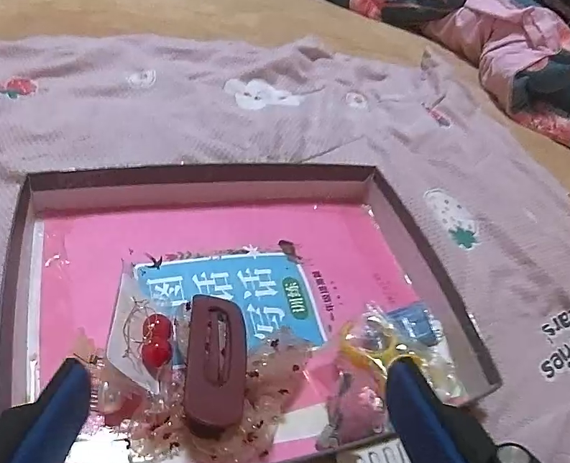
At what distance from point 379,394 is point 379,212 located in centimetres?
19.5

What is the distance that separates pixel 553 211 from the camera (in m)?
0.506

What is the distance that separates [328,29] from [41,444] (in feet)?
3.053

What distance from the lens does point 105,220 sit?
32.4 cm

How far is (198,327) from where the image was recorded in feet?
0.811

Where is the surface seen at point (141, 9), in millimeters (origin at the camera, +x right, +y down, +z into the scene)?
(-257, -421, 726)

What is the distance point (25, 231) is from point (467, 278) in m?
0.364

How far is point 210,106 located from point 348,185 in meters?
0.176

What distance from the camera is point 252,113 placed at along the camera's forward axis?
477 mm

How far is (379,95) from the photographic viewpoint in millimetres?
606

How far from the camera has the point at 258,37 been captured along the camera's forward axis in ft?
2.346

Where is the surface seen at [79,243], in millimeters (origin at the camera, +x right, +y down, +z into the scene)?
(-151, 8, 303)

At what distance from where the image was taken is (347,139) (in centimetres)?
49.4

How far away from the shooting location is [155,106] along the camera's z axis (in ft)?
1.442

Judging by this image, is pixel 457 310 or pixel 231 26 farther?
pixel 231 26

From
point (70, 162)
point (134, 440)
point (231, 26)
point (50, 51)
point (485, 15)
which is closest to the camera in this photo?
point (134, 440)

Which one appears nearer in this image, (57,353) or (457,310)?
(57,353)
